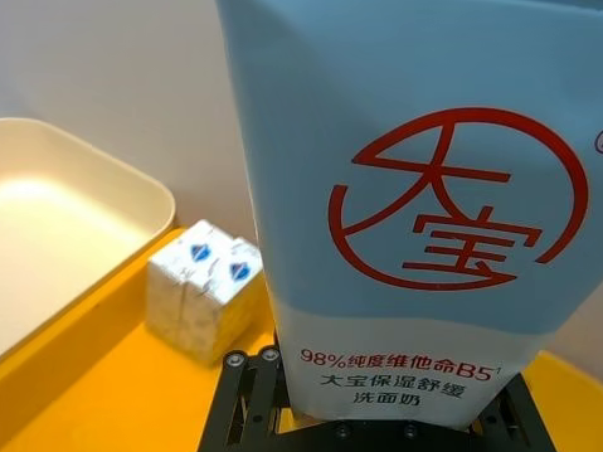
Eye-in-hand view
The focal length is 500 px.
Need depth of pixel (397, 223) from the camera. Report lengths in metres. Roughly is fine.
0.08 metres.
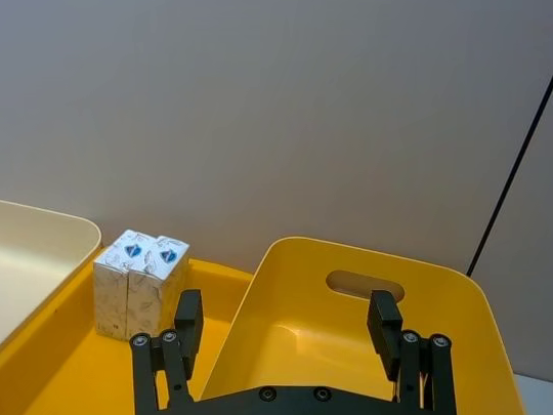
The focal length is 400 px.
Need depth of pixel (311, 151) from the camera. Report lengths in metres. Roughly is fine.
0.37 metres.
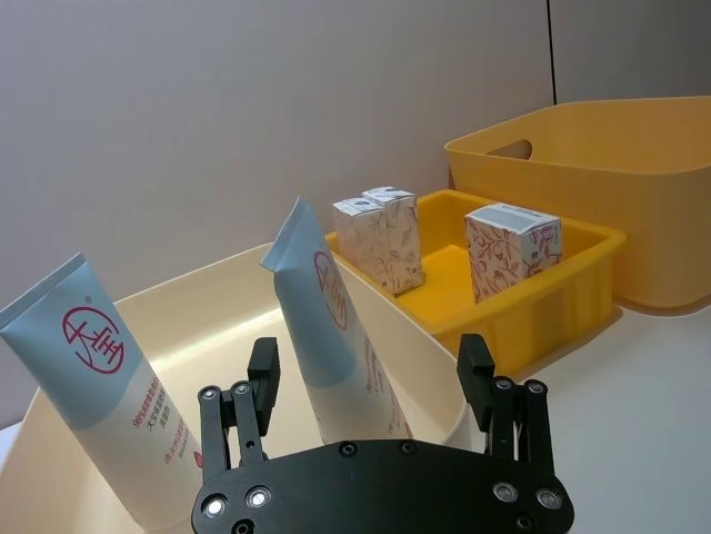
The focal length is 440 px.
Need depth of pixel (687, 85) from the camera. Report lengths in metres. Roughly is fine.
0.65 metres.
